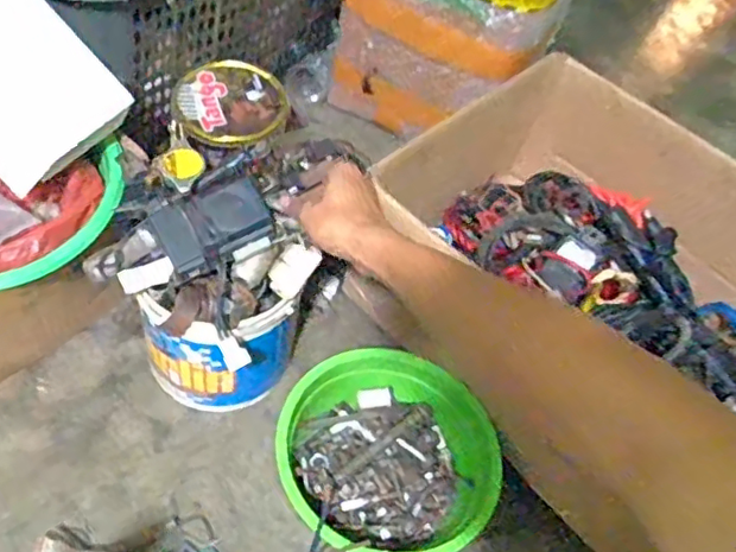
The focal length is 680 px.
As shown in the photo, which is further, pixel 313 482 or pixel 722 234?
pixel 722 234

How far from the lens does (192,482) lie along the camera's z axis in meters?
0.723

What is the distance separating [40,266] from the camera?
619 millimetres

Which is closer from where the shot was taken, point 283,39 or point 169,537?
point 169,537

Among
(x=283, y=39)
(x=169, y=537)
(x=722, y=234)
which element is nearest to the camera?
(x=169, y=537)

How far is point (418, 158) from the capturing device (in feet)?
3.454

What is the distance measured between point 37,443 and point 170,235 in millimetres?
325

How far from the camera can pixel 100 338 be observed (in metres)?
0.795

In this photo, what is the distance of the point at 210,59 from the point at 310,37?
0.665 ft

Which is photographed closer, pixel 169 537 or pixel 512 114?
pixel 169 537

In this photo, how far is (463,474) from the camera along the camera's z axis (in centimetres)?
74.9

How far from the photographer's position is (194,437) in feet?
2.462

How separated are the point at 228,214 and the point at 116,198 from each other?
144 millimetres

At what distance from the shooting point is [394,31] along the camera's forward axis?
3.155 feet

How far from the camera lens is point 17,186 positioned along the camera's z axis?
0.634m

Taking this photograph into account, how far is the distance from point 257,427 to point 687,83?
1.028 meters

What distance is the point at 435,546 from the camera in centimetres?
69.0

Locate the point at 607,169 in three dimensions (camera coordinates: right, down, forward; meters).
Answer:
(0.299, -0.137, 0.951)

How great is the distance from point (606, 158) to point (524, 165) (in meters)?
0.108

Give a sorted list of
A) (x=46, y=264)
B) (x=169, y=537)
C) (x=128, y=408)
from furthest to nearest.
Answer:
(x=128, y=408) → (x=169, y=537) → (x=46, y=264)

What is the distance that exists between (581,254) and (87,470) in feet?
1.896

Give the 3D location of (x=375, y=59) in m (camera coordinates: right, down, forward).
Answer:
(0.005, -0.313, 1.009)

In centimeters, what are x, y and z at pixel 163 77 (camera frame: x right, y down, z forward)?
(-25.7, -24.8, 82.2)
